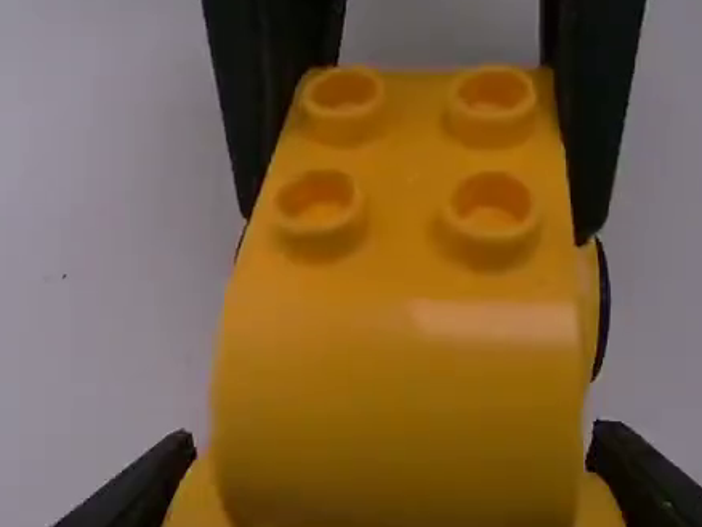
Point (60, 218) — depth (cm)? Number only.
Answer:
15.0
camera to point (157, 148) distance pls
In cm, please. Number only.
Answer:
16.2
I want to know how far point (515, 297) is from point (284, 18). In cm, please. Number only.
Answer:
4.5
How far does point (515, 297) lie from the point of view of this shot (cm)? Number only.
Answer:
5.8
Quick check: how far is point (60, 218) from point (8, 369) (cm)? Number only.
Answer:
3.8
Looking at this photo, what's the depth of point (8, 369) (cm)? Number only.
Answer:
12.8
I want to know how far point (284, 18) is from the camera. In cm, please. Number only.
Answer:
7.7
